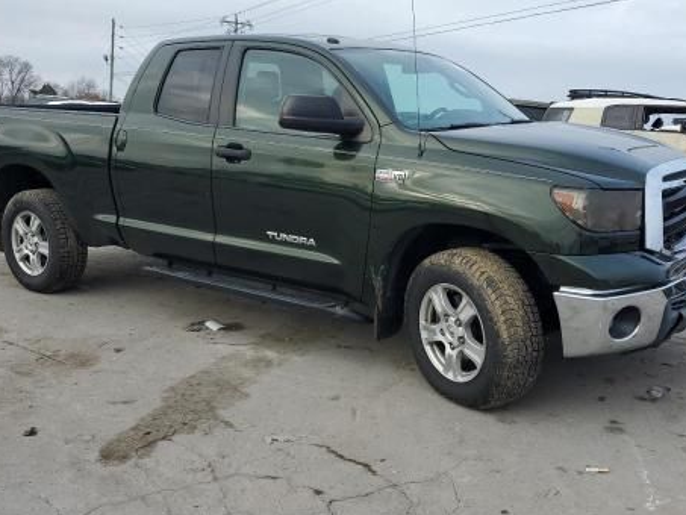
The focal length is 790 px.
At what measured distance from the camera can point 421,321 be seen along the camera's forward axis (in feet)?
13.2

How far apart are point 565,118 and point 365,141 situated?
30.8 ft

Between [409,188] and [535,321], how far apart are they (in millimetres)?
898

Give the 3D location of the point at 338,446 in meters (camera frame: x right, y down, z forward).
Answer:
(-0.02, 0.84, 3.52)

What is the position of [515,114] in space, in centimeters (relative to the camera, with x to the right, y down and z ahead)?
(110, -91, 498)

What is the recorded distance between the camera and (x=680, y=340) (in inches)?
199

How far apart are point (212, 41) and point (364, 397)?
248 cm

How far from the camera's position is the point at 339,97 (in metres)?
4.30

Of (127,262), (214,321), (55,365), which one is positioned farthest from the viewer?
(127,262)

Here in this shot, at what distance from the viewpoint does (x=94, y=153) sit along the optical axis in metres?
5.43

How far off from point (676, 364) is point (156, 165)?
3.40 metres

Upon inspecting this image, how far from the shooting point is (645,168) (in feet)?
12.1

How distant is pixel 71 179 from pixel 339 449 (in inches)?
125

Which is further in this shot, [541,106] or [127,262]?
[541,106]

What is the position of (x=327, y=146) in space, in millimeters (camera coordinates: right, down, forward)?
(-82, -606, 4282)

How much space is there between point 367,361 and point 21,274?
3.00 m

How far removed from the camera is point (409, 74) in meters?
4.66

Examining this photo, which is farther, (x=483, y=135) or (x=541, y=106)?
(x=541, y=106)

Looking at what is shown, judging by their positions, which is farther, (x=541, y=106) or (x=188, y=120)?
(x=541, y=106)

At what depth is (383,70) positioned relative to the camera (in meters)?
4.50

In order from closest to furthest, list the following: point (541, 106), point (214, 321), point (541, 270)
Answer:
1. point (541, 270)
2. point (214, 321)
3. point (541, 106)

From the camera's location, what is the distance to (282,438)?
359 cm

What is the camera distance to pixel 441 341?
398 centimetres
